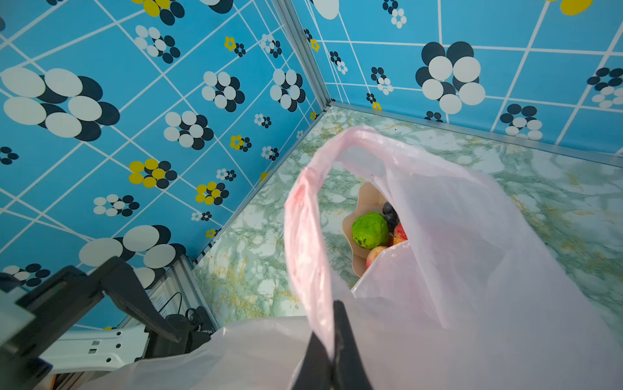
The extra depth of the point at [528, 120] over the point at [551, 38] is 11.0 centimetres.
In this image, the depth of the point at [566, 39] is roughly 34.9 centimetres.
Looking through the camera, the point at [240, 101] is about 67.3 centimetres away.
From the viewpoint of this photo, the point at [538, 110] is 44.3 centimetres away.
